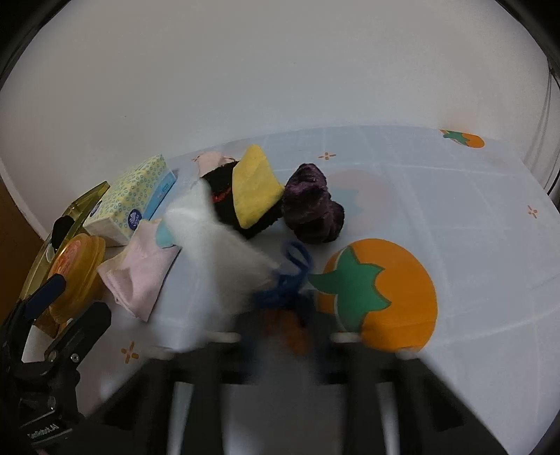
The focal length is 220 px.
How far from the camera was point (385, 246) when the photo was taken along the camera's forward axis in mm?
145

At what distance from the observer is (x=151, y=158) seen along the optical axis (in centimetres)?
25.0

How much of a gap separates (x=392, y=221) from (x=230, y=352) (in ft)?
0.498

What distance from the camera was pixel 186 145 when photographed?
34.7 cm

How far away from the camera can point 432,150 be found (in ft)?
0.728

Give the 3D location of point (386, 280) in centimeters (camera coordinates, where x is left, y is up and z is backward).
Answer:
(-6.8, -2.7, -12.8)

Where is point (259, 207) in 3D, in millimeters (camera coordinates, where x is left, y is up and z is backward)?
(17, 23, -154)

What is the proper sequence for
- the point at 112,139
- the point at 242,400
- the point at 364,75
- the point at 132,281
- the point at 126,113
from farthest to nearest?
1. the point at 112,139
2. the point at 126,113
3. the point at 364,75
4. the point at 132,281
5. the point at 242,400

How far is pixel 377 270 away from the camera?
0.134 m

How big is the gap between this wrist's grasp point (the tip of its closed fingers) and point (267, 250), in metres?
0.048

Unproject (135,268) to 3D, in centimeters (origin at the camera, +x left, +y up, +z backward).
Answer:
(12.7, -2.6, -15.4)

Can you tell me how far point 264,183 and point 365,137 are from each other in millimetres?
196

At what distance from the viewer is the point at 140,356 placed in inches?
4.86

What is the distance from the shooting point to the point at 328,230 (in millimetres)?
146

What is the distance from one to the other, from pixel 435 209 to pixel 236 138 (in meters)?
0.315

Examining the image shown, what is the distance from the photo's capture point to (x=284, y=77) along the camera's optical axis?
0.244 m

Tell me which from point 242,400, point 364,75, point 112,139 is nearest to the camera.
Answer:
point 242,400

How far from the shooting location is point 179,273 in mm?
170

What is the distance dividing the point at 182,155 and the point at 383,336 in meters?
0.414

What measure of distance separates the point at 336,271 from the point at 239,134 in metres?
0.293

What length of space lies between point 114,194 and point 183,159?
0.541 ft

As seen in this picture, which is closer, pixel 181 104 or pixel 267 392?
pixel 267 392

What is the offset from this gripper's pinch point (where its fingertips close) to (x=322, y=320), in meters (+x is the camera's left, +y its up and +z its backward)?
(-0.017, 0.000, 0.039)

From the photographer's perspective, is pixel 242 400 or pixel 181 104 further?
pixel 181 104

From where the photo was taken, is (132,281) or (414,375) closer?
(414,375)

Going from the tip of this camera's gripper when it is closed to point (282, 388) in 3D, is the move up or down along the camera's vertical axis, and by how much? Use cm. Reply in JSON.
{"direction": "down", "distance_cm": 4.6}

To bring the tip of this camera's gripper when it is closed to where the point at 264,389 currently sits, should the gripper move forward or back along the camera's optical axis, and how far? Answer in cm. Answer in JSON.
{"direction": "back", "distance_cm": 2.9}
